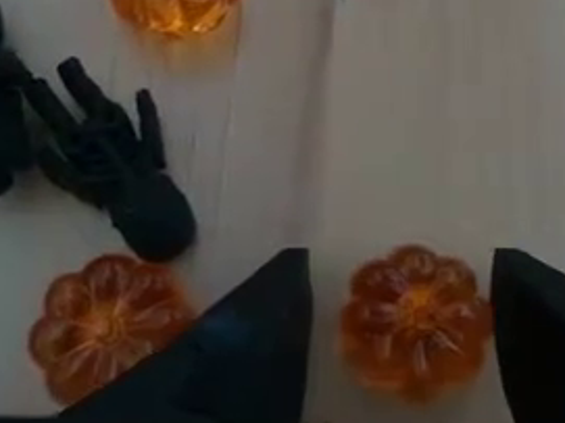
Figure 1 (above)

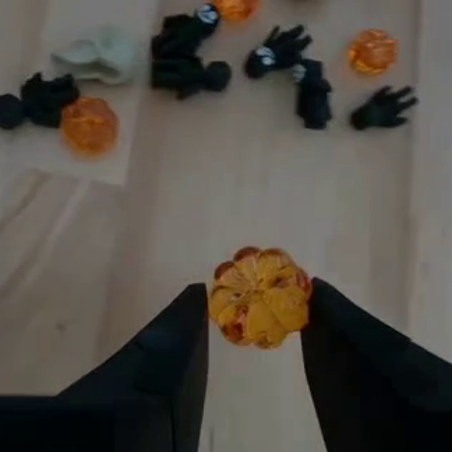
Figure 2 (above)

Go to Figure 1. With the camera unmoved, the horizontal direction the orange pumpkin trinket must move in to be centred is left.
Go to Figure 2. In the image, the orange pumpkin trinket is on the left.
